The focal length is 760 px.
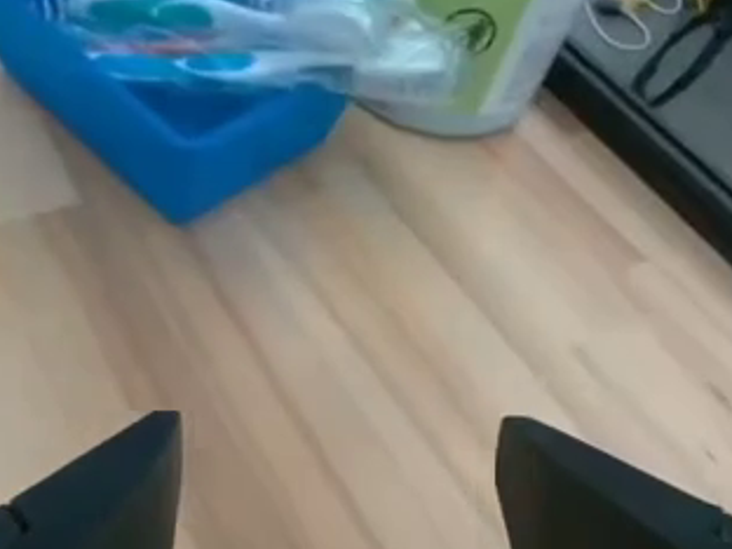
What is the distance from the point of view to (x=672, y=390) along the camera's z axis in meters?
0.309

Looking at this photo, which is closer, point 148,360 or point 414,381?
point 148,360

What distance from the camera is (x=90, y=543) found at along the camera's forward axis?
0.064 m

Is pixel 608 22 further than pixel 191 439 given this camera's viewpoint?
Yes

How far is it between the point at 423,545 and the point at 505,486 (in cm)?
14.8

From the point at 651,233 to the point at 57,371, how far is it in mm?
267

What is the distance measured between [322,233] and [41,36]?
0.429 feet

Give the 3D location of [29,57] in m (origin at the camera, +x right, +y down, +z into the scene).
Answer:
(-0.134, -0.086, 0.293)

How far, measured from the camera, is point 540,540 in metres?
0.093

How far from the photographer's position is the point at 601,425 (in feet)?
0.950

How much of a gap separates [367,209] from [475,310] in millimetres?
63

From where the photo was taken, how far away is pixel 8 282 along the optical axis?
0.854 ft

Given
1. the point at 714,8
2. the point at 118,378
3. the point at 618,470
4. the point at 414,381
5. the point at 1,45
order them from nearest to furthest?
the point at 618,470
the point at 118,378
the point at 414,381
the point at 1,45
the point at 714,8

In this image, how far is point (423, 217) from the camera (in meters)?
0.334

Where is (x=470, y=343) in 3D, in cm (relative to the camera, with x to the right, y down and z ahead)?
(3.9, 2.7, 29.8)

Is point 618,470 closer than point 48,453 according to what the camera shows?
Yes

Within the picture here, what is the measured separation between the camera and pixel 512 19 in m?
0.325

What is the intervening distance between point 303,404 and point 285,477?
0.028m

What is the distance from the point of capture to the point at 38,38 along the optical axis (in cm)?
27.8

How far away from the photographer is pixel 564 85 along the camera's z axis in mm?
408

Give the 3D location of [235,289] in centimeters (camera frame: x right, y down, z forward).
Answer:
(-4.9, 0.6, 28.4)

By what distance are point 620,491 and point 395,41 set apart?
21.7cm

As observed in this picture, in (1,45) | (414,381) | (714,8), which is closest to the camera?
(414,381)
